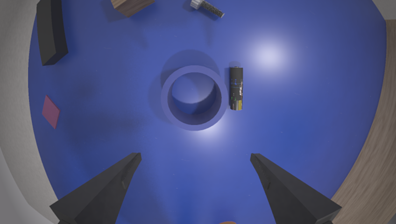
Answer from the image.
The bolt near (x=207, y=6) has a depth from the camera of 20 centimeters.
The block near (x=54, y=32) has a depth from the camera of 17 centimeters.
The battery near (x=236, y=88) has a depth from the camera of 23 centimeters.
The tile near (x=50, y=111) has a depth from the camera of 25 centimeters.
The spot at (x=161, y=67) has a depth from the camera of 24 centimeters.
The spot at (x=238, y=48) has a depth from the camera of 23 centimeters.
